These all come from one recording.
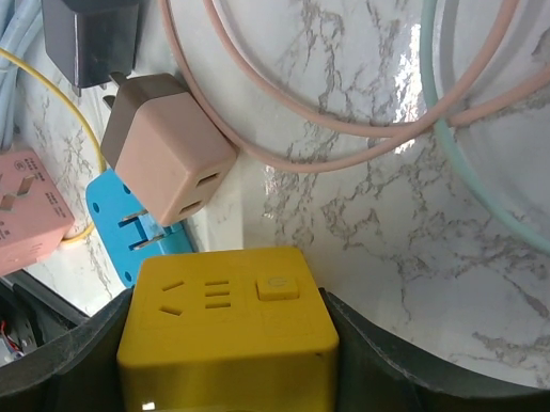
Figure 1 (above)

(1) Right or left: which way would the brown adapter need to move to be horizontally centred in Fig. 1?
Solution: right
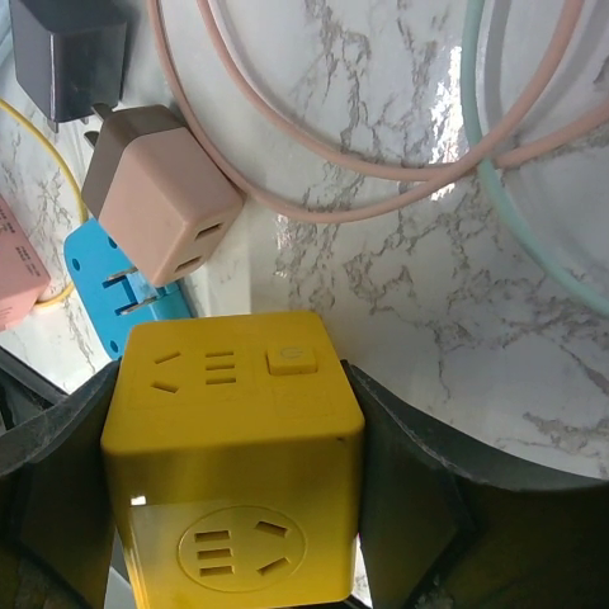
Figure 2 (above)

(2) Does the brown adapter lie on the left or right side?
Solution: left
